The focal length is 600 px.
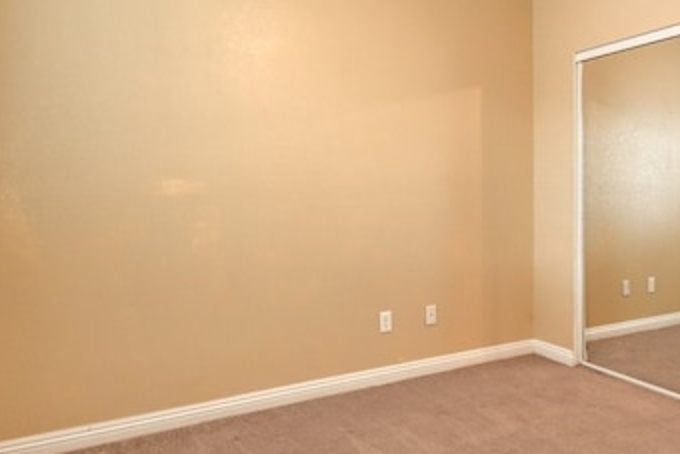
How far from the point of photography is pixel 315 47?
332 centimetres

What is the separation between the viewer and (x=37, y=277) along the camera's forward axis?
2.88 m

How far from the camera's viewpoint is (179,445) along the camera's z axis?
295cm

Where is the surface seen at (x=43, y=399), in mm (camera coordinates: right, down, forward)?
(-1271, 743, 2921)

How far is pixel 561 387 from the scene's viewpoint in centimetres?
339

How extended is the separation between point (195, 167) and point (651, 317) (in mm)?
2886

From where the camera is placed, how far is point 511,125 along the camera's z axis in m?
3.94

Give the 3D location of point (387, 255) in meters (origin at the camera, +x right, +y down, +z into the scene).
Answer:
(0.30, 0.16, 3.59)

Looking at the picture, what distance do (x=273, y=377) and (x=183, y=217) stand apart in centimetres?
98

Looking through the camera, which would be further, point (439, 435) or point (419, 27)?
point (419, 27)

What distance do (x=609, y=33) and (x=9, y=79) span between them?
312 cm

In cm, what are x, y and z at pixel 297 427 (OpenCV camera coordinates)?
(-19, 97, 307)

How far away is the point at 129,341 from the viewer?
10.00 feet

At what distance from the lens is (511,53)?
3.91 m

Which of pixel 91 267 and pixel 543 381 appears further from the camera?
pixel 543 381

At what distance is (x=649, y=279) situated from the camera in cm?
360

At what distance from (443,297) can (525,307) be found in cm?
70

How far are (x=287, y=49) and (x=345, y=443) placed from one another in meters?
2.02

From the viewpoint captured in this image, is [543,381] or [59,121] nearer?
[59,121]

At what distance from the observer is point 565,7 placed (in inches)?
145

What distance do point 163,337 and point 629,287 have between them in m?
2.79
